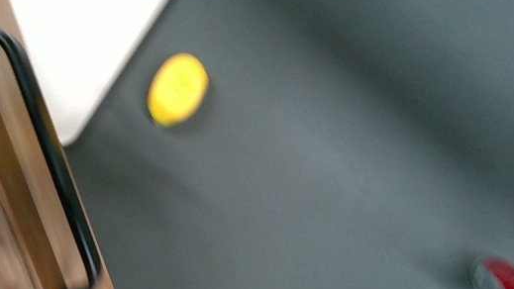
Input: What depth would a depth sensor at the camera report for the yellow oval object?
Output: approx. 42.9 centimetres
